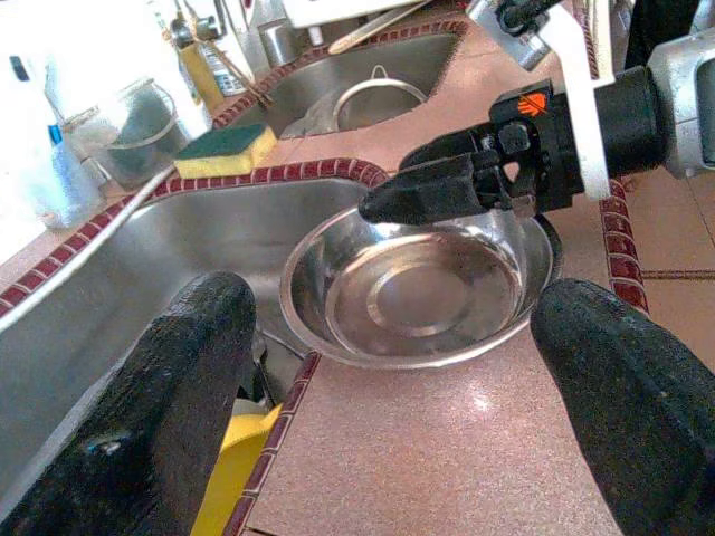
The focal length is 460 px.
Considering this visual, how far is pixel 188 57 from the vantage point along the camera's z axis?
662 mm

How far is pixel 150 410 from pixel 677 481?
0.07 meters

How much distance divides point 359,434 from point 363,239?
126mm

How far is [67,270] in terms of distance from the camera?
1.384 ft

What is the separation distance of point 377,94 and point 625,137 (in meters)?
0.64

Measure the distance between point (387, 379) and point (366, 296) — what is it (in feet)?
0.21

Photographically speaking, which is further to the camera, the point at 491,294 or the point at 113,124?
the point at 113,124

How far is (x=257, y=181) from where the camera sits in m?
0.46

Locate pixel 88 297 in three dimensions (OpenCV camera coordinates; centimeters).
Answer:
(-27.2, 3.4, 45.1)

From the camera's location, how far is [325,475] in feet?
0.62

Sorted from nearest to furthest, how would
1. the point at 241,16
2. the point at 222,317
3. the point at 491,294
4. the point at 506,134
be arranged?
1. the point at 222,317
2. the point at 506,134
3. the point at 491,294
4. the point at 241,16

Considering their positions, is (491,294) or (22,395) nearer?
(491,294)

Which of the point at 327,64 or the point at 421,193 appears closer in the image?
the point at 421,193

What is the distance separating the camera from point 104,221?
48.1 cm

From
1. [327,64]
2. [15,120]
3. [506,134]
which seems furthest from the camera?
[327,64]

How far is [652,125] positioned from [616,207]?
93 mm

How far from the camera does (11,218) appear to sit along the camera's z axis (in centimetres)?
46.6

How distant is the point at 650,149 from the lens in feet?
0.64

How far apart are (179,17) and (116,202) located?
336 millimetres

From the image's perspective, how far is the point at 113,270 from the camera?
0.47 meters

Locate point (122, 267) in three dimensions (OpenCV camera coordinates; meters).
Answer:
(-0.255, 0.004, 0.483)

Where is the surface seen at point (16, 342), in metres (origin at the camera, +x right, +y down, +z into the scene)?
(-0.298, 0.069, 0.390)

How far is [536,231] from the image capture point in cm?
23.1
